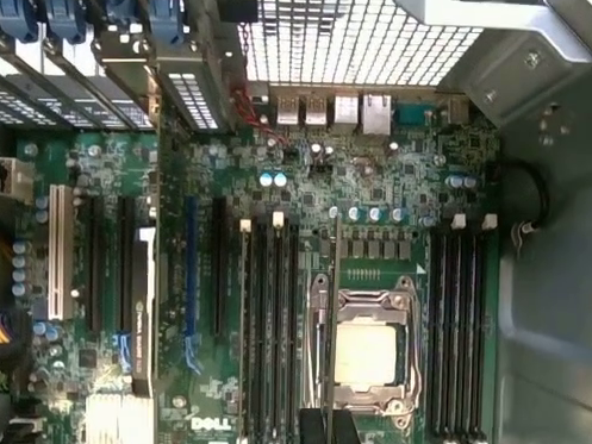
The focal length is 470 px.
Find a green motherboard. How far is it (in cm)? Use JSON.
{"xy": [178, 358], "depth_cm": 28.1}
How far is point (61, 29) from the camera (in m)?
0.193
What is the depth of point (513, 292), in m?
0.302
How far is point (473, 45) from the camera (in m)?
0.221
